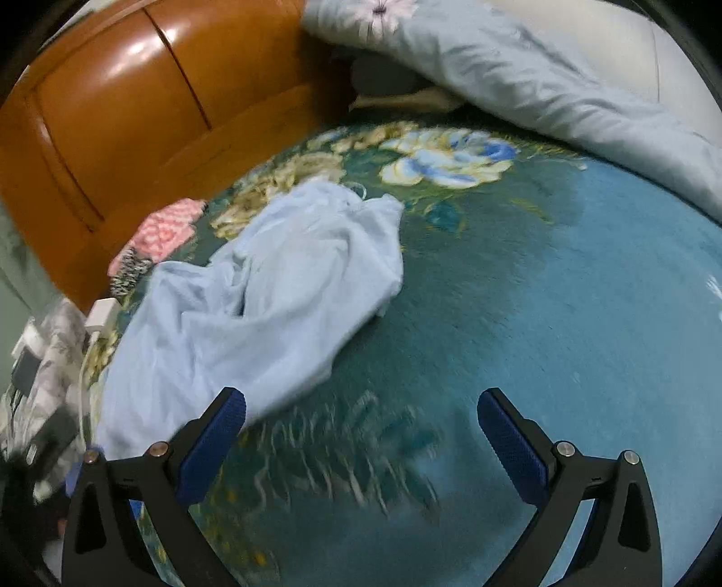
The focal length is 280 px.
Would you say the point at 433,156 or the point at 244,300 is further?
the point at 433,156

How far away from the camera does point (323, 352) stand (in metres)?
0.14

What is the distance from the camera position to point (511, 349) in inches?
5.36

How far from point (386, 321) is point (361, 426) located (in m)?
0.07

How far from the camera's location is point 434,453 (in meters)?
0.12

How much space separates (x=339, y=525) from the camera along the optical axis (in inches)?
4.01

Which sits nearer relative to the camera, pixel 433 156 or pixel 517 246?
pixel 517 246

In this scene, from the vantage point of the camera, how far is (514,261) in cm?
17.4

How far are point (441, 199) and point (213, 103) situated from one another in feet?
1.51

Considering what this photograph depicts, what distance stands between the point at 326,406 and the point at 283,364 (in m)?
0.03

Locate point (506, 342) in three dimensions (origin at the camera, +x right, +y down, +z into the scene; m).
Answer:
(0.082, 0.018, 0.139)

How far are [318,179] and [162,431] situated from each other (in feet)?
1.10

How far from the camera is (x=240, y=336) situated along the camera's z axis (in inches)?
5.71

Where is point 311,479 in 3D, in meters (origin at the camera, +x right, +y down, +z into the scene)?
(-0.025, 0.086, 0.121)

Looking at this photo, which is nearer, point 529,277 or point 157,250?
point 529,277

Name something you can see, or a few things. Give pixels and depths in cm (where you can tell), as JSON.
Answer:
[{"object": "shirt", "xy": [270, 293], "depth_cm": 15.0}, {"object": "rumpled pale blue quilt", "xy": [519, 67]}, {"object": "glossy wooden headboard", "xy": [135, 99]}]

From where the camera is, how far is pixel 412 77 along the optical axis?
366 mm

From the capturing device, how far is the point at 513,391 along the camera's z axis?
4.79 inches
